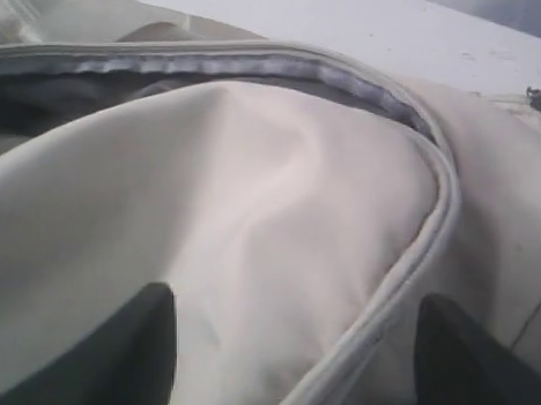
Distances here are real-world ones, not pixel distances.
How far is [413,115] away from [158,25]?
0.500 ft

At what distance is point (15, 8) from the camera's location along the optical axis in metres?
0.303

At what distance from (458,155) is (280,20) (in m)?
0.309

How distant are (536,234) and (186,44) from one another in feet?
0.575

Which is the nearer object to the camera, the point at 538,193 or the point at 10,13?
the point at 538,193

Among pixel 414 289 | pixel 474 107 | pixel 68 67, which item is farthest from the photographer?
pixel 68 67

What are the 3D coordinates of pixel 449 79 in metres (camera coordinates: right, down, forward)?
(0.133, -0.092, 0.416)

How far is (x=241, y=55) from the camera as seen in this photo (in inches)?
10.27

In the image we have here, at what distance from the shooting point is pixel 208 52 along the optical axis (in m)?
0.266

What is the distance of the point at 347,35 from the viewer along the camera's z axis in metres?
0.453

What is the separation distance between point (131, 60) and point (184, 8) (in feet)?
0.786

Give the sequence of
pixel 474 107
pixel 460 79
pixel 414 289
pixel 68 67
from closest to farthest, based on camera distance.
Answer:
pixel 414 289
pixel 474 107
pixel 68 67
pixel 460 79

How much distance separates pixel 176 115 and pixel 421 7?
29.4 cm

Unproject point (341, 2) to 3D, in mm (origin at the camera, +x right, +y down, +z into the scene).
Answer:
(60, -168, 470)

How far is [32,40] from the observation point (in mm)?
301

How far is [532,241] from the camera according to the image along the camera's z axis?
0.585ft

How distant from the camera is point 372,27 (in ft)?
1.487

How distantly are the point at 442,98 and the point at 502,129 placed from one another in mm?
28

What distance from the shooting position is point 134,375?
9.5cm

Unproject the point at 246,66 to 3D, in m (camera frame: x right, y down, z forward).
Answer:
(-0.011, -0.063, 0.263)

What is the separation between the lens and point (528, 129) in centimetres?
21.1

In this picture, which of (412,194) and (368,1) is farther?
(368,1)

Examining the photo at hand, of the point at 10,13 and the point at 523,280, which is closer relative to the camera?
the point at 523,280
